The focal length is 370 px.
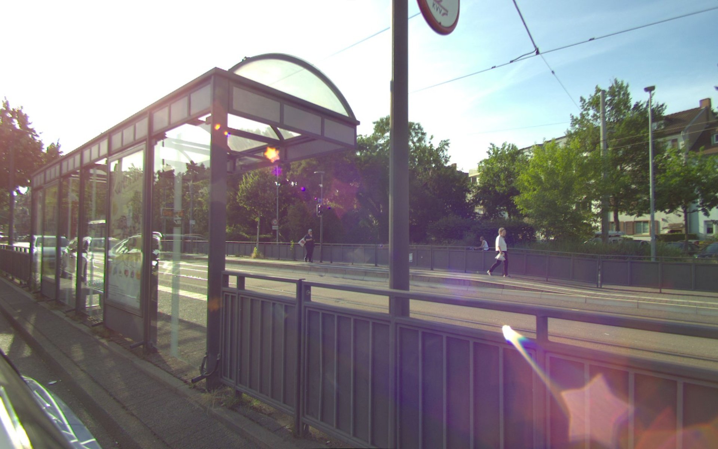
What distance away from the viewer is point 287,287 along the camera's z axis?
11.5 m

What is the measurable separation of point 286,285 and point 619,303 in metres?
9.12

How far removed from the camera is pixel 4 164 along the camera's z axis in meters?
13.5

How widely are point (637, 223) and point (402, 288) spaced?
45.0m

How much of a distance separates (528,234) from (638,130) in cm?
2045

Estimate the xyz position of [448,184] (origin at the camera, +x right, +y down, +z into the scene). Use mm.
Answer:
(8321, -3321, 32779)

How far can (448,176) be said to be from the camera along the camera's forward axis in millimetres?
32922

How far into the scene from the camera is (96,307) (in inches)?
259

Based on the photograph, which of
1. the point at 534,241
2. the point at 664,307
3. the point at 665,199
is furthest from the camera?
the point at 534,241

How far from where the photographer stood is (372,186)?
30192mm

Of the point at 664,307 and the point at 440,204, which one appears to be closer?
the point at 664,307

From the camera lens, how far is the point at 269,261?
20942 mm

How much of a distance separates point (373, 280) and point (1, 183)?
46.8 ft

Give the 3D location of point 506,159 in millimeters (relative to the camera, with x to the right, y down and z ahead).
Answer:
(13071, -5269, 31769)

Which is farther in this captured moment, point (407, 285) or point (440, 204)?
point (440, 204)

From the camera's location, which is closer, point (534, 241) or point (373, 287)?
point (373, 287)

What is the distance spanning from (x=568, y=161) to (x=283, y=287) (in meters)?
19.9

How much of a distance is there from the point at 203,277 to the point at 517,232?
18638 mm

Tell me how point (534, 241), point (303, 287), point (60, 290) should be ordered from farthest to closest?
point (534, 241)
point (303, 287)
point (60, 290)

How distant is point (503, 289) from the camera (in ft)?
33.8

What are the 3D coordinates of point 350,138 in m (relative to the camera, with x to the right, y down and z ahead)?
(-0.03, -0.96, 4.33)

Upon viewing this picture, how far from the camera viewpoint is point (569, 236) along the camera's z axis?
22.6m

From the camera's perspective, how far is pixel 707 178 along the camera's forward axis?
1890 centimetres
